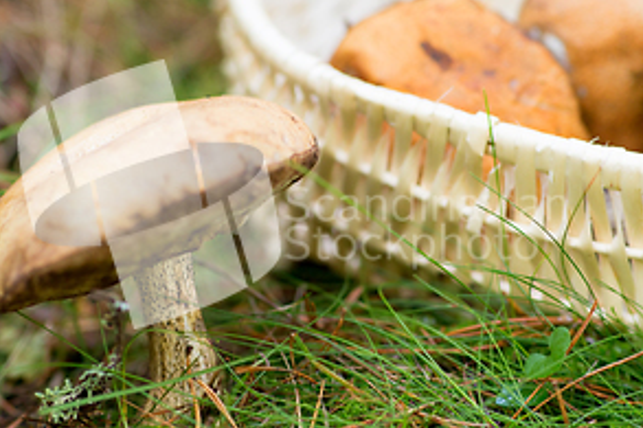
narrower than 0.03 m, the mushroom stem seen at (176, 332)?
Yes
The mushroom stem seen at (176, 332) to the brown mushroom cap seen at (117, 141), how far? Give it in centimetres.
~7.3 cm
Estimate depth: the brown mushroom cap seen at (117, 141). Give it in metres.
~0.280 m
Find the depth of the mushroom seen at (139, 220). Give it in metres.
~0.260 m
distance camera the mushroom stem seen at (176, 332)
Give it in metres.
~0.319 m
